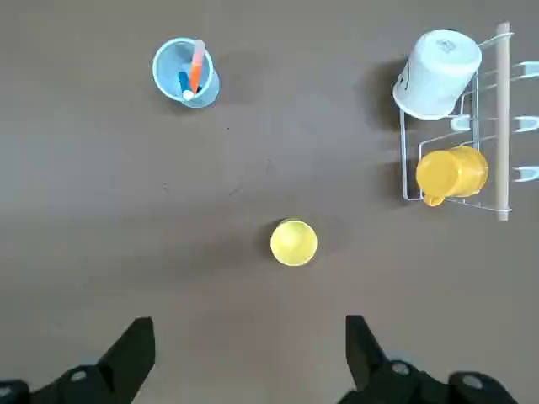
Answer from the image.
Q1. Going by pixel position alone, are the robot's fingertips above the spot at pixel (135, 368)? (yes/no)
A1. Yes.

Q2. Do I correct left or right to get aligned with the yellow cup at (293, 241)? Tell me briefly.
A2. Right, no doubt.

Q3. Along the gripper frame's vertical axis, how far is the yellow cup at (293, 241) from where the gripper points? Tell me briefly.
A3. Move the gripper 5.4 cm down.

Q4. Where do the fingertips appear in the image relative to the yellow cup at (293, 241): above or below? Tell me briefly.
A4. The fingertips appear below the yellow cup at (293, 241) in the image.

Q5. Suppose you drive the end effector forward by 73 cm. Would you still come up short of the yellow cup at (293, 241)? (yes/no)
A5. no

